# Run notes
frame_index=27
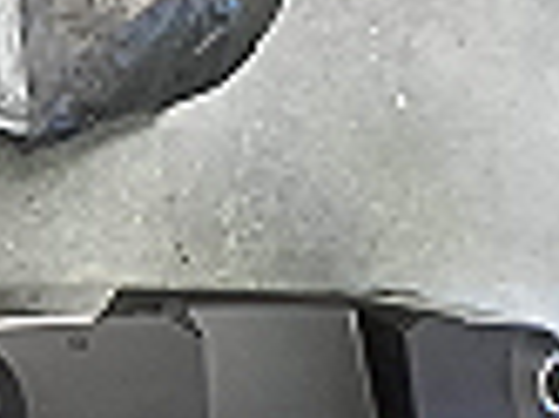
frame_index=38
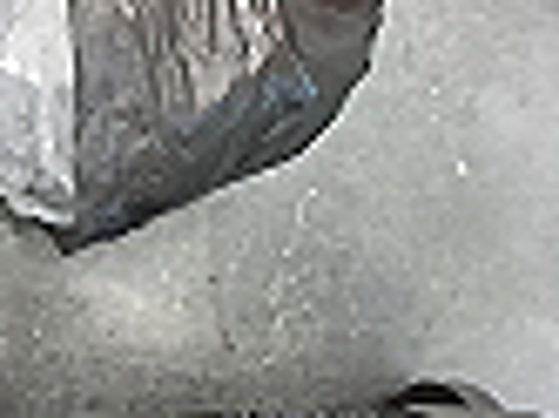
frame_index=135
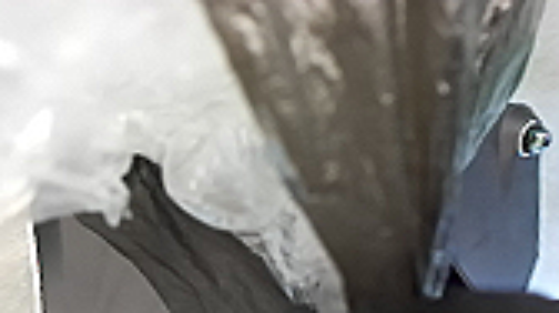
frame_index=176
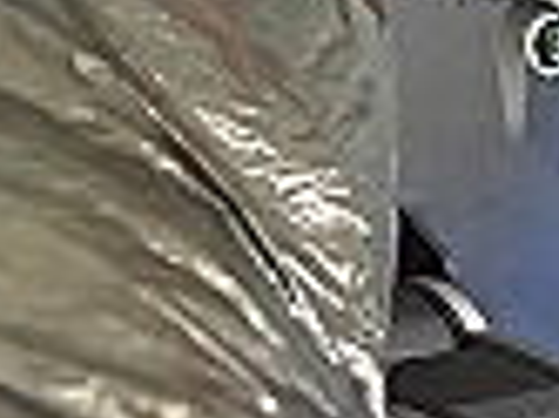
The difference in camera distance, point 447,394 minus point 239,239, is thirteen centimetres.
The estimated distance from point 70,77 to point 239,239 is six centimetres.
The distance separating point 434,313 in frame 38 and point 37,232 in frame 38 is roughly fifty-six centimetres.
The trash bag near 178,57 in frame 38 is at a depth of forty centimetres.
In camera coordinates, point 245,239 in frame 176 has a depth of fourteen centimetres.
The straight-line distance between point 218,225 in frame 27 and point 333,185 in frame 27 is twenty centimetres.
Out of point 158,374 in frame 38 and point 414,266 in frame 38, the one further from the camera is point 414,266 in frame 38.
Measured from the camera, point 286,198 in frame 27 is eighty-four centimetres away.
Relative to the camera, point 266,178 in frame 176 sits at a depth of fourteen centimetres.
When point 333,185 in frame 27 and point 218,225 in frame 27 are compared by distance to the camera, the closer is point 218,225 in frame 27.
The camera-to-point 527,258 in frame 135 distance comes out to forty-nine centimetres.
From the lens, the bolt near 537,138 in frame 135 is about forty-four centimetres away.
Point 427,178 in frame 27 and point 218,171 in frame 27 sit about thirty-nine centimetres from each other.
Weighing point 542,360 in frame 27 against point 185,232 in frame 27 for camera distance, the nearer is point 542,360 in frame 27.
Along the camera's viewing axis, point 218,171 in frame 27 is seventy-seven centimetres out.
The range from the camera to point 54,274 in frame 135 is twenty-three centimetres.
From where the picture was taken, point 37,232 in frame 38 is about fifty-six centimetres away.
